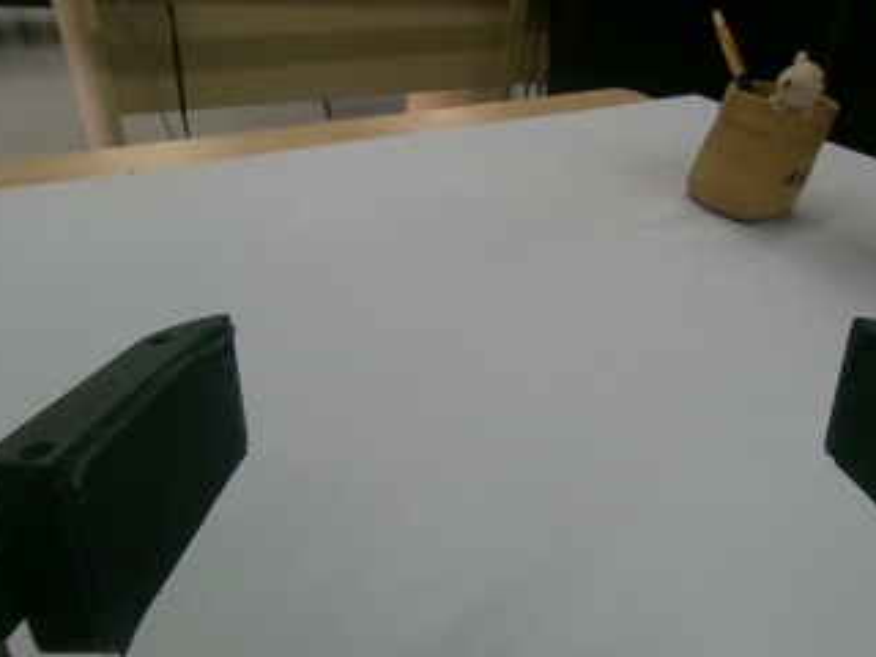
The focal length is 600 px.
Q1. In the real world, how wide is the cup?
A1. ~2.7 inches.

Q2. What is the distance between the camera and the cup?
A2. ~15.3 inches.

